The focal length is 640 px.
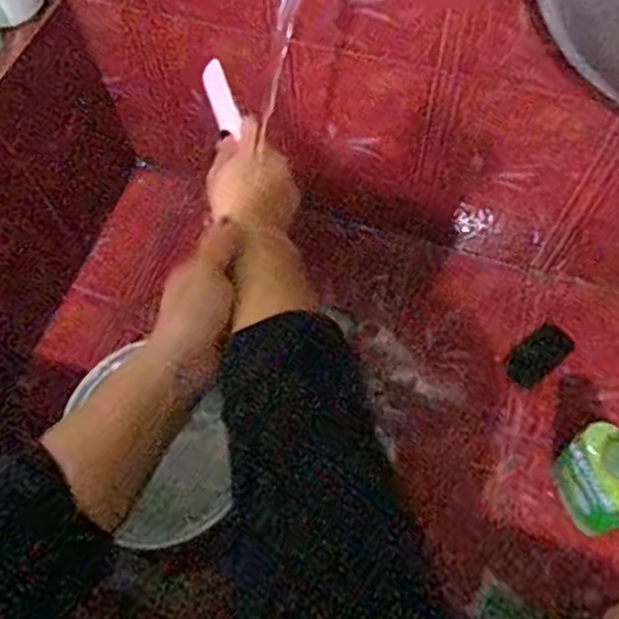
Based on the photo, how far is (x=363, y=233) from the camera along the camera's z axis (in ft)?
3.199

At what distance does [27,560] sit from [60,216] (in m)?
0.517

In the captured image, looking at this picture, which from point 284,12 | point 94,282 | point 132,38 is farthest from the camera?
point 94,282

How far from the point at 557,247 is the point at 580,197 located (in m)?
0.103

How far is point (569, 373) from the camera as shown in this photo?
1003 mm

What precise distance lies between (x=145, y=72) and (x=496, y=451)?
0.719m

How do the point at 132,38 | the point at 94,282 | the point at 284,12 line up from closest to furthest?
the point at 284,12 → the point at 132,38 → the point at 94,282

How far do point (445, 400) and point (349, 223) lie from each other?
29.3 cm

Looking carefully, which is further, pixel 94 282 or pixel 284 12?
pixel 94 282

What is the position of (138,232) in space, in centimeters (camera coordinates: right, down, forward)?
(-26.2, -12.5, 95.9)

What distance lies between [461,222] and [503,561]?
0.446 metres

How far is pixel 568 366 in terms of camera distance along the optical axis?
3.290ft

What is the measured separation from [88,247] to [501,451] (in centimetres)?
64.7

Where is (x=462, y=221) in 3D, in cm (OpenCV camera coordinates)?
(22.4, -13.8, 94.3)

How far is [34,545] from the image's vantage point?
0.437 m

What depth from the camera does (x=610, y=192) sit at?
81.7cm

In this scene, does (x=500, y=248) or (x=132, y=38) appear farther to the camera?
(x=500, y=248)

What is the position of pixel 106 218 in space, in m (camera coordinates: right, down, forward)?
(-0.304, -0.142, 0.932)

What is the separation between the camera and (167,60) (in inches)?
32.18

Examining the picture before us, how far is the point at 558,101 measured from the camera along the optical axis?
71.6 cm

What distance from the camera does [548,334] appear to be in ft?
3.203

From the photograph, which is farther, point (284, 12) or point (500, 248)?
point (500, 248)

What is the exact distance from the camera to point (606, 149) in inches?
29.88
